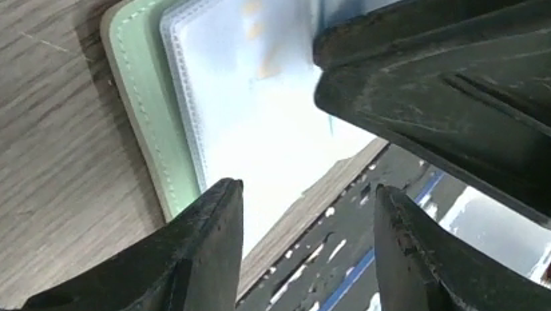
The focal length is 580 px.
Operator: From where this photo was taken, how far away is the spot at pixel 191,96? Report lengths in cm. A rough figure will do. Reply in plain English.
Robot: The estimated depth of the spot at pixel 191,96 from the camera is 15 centimeters.
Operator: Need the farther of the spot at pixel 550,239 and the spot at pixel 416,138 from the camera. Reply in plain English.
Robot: Of the spot at pixel 550,239 and the spot at pixel 416,138, the camera is farther from the spot at pixel 550,239.
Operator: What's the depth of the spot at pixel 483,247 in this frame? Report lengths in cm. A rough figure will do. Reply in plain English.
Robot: The distance from the camera to the spot at pixel 483,247 comes out to 48 centimeters.
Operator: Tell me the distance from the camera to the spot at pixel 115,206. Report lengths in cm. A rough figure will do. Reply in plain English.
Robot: By my estimate, the spot at pixel 115,206 is 16 centimeters from the camera.
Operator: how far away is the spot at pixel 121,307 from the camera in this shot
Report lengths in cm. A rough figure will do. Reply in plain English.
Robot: The spot at pixel 121,307 has a depth from the camera of 7 centimeters.
